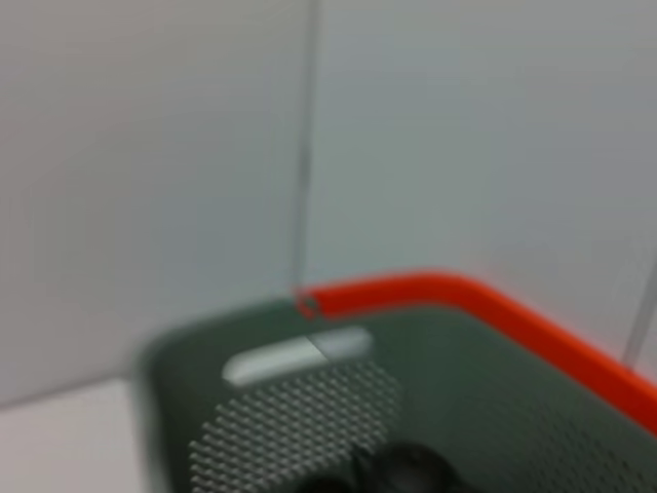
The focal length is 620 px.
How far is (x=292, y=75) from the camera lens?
592 mm

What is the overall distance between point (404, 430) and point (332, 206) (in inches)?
9.08

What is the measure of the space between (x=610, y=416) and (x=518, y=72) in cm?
22.3

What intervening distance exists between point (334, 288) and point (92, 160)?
0.257 meters

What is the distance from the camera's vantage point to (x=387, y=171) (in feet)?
1.781

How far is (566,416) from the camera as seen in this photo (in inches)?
15.66

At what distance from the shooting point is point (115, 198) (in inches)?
22.41

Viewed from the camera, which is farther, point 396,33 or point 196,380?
point 396,33

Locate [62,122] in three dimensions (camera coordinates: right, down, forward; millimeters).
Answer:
(-227, -105, 522)

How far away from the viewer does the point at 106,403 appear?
61.0 centimetres

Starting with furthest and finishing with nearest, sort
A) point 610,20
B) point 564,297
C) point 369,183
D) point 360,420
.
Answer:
1. point 369,183
2. point 360,420
3. point 564,297
4. point 610,20

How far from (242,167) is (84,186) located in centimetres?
14.5

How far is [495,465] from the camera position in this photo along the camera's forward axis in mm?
461

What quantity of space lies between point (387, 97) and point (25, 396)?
1.479ft

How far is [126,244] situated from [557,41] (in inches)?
16.27

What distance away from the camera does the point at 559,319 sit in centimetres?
41.2

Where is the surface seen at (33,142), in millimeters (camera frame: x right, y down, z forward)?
(-249, -88, 518)

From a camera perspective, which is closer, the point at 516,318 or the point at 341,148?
the point at 516,318

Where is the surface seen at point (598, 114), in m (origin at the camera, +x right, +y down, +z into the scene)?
(0.155, -0.079, 0.369)

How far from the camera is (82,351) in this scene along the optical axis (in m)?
0.624

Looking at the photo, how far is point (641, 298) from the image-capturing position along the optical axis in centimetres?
36.3

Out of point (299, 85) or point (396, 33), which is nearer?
point (396, 33)

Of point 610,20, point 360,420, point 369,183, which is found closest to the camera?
point 610,20
